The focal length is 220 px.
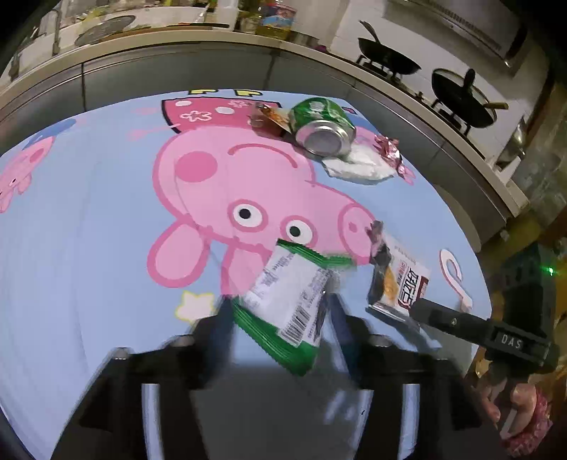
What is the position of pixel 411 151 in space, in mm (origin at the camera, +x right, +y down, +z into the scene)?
(445, -313, 591)

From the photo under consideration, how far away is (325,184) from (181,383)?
228mm

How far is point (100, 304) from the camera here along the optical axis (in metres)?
0.10

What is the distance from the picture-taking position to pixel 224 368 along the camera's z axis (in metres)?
0.12

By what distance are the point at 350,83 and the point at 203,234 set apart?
0.78m

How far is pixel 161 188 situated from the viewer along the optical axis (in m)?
0.17

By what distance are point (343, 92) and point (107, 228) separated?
0.81m

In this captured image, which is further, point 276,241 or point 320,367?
point 276,241

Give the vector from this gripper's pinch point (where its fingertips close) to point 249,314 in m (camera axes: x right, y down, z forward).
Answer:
(-0.019, 0.010, 0.001)

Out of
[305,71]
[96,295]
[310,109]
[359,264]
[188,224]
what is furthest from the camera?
[305,71]

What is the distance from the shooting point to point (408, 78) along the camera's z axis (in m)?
0.75

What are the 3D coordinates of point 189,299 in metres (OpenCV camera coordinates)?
(-0.059, 0.037, 0.130)

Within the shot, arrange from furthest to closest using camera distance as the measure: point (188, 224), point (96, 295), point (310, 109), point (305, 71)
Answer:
point (305, 71) → point (310, 109) → point (188, 224) → point (96, 295)

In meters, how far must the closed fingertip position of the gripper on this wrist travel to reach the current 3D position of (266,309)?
0.01

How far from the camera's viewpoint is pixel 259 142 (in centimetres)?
24.3

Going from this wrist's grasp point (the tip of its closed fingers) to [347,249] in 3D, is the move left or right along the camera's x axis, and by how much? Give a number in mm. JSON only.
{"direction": "right", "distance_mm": 62}

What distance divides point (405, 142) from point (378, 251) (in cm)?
62.0

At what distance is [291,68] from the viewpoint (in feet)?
2.22

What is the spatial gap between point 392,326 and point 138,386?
191 mm

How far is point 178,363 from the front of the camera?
0.07 m

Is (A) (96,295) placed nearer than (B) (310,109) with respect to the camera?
Yes

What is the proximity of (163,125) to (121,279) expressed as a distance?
205 mm

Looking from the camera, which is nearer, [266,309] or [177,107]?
[266,309]

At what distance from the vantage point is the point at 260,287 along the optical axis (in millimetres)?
145

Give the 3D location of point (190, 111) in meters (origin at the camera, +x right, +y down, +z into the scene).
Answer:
(-0.130, -0.190, 0.251)

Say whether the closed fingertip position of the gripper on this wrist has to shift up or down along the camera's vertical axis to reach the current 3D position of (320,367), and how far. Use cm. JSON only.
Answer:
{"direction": "down", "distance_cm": 5.2}

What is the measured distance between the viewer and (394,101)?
0.53 metres
